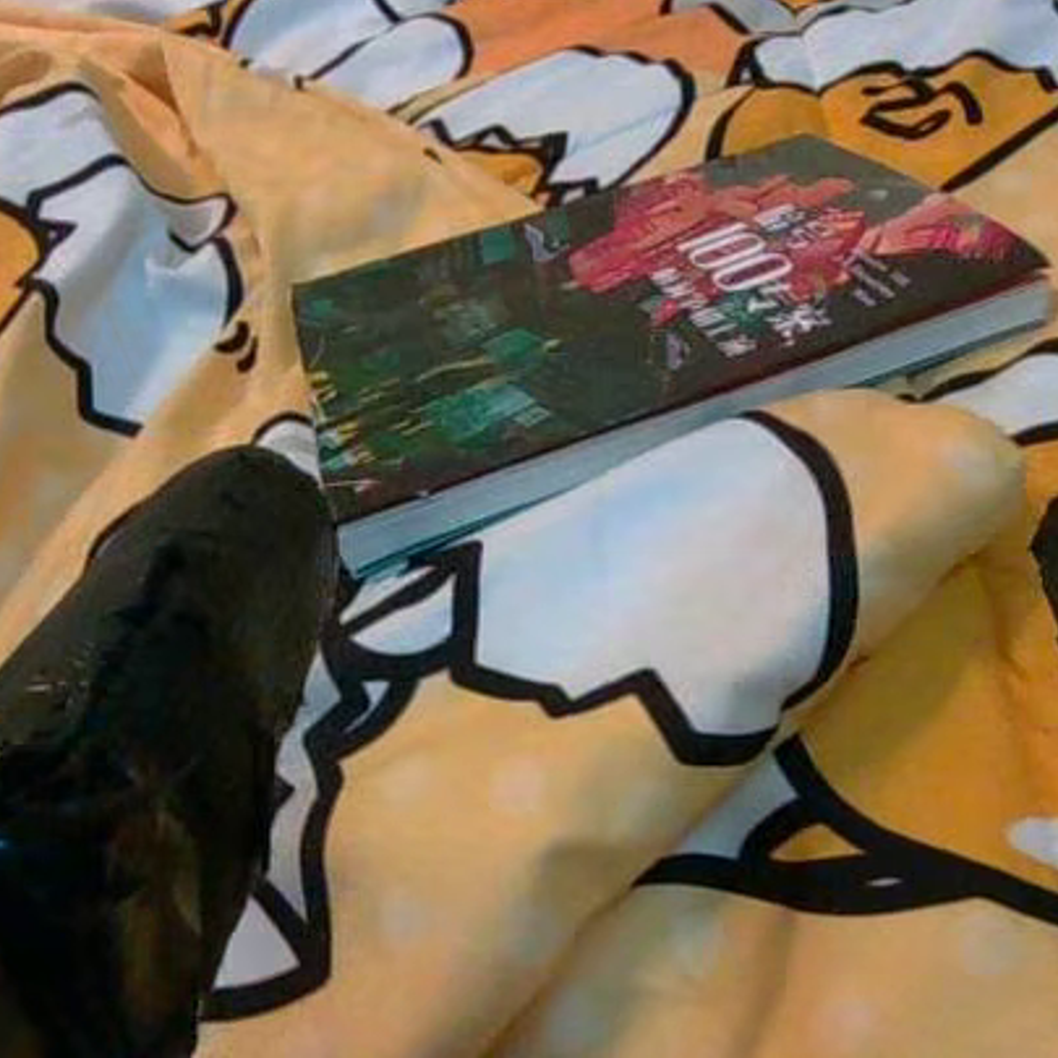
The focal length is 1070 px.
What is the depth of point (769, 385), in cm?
27.1
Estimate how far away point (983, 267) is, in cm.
29.0
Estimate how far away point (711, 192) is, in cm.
36.9
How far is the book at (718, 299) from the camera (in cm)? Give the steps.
Actual span ≈ 19.6 cm
Edge pixels: (320, 432), (975, 214)
Span in the image = √((975 − 320)² + (432 − 214)²) = 690 px
Distance from the camera = focal length × actual span / span in the image = 1070 × 19.6 / 690 = 30.4 cm
